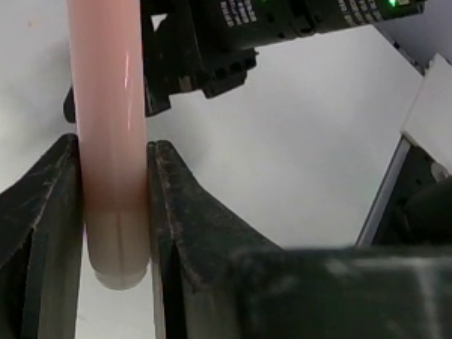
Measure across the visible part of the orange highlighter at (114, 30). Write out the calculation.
Real size: about 1.4 cm
Edges: (70, 34), (139, 28)
Size in pixels = sqrt((139 - 70)^2 + (34 - 28)^2) = 69 px
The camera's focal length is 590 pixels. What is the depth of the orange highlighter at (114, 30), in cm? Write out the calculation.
Distance = focal length * real size / size in pixels = 590 * 1.4 / 69 = 12.0 cm
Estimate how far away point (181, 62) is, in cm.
31.6
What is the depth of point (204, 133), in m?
0.441
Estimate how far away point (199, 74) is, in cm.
31.3
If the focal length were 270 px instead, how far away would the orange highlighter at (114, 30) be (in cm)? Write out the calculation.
Distance = focal length * real size / size in pixels = 270 * 1.4 / 69 = 5.5 cm
